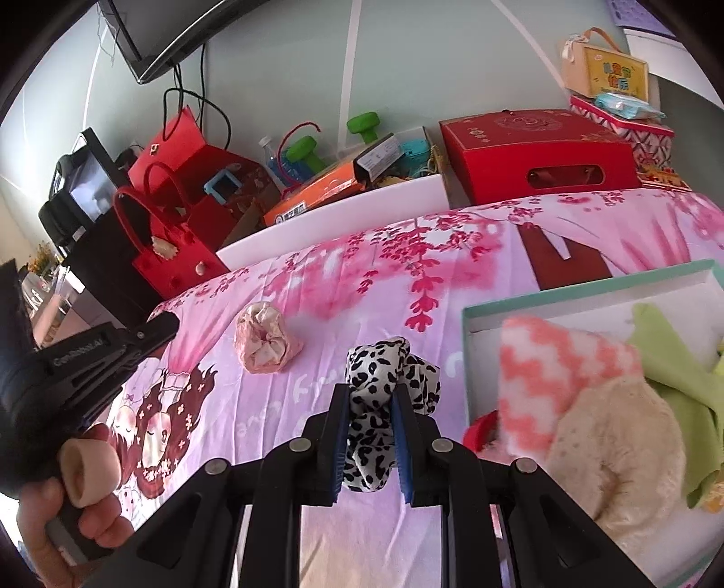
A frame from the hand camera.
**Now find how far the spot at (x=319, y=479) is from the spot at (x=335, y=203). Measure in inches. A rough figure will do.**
14 inches

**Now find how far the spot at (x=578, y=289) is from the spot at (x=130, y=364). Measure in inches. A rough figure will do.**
13 inches

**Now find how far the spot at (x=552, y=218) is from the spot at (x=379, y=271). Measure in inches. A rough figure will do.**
8 inches

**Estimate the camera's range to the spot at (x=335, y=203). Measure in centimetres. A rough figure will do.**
37 centimetres

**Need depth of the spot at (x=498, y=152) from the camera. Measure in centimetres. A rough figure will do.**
32 centimetres

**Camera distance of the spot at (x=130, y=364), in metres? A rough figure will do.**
0.13 metres

